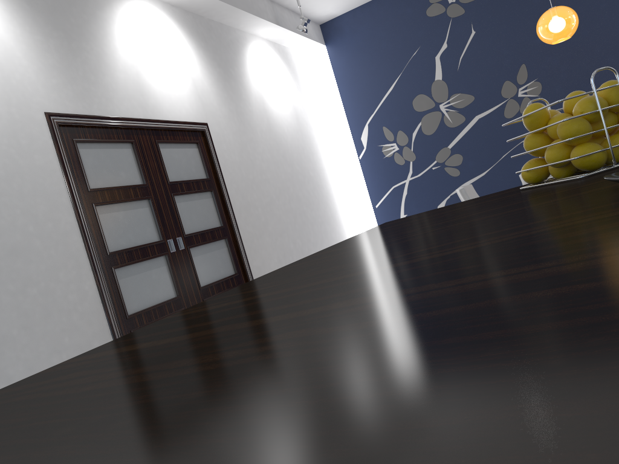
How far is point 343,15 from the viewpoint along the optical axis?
7343 mm

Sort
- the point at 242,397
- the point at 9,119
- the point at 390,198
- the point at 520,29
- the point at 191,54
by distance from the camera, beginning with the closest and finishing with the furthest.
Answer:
1. the point at 242,397
2. the point at 9,119
3. the point at 191,54
4. the point at 520,29
5. the point at 390,198

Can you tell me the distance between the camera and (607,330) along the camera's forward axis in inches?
7.1

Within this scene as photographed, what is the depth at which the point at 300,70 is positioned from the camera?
727cm

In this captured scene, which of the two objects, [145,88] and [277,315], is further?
[145,88]

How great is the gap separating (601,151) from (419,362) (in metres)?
0.88

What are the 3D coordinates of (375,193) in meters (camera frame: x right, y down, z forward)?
(0.92, -0.54, 7.51)

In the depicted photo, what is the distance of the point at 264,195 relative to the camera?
5.61 metres

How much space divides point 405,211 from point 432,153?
855 mm

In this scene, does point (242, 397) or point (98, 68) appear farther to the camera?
point (98, 68)

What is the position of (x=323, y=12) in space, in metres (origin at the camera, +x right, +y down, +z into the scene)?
(0.18, -2.90, 7.07)

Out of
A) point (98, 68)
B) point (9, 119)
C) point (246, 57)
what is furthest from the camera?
point (246, 57)

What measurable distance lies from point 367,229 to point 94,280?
199 inches

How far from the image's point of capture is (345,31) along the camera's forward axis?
736 centimetres

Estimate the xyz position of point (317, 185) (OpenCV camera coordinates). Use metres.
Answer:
(0.10, -0.60, 6.85)

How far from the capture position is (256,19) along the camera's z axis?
19.3 feet

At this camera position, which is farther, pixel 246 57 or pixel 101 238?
pixel 246 57

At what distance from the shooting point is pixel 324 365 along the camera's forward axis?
0.78 feet

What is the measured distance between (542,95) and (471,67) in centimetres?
92

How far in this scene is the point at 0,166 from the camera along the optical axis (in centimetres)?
308

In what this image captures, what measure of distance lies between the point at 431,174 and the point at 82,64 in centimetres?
466

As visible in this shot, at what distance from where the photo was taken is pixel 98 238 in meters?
3.59

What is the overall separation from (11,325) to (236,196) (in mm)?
2562
